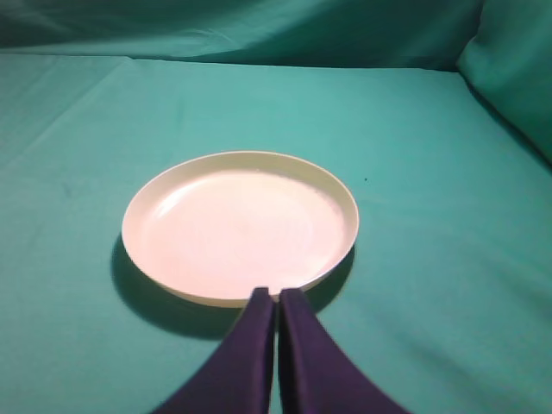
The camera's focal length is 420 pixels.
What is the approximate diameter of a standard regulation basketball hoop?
About 46 centimetres (18 inches).
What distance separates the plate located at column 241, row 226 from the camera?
354 mm.
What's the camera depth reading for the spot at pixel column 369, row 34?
616 mm.
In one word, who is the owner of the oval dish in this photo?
Unknown
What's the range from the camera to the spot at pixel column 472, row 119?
506 mm.
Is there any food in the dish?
No, it is empty.
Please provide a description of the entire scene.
A pale pink, shallow oval dish rests on a plain green surface, with green material also rising behind it. The dark tips of a gripper extend upward from the bottom edge of the image. The dish appears to be empty.
